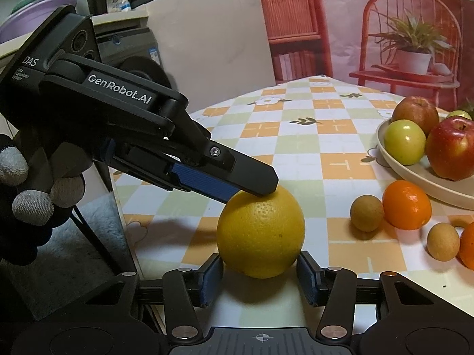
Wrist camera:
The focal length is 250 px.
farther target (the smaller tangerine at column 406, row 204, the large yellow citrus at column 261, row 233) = smaller tangerine
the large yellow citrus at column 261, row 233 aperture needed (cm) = 4.7
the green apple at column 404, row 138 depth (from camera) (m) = 0.212
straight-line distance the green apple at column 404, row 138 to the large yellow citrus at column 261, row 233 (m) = 0.183
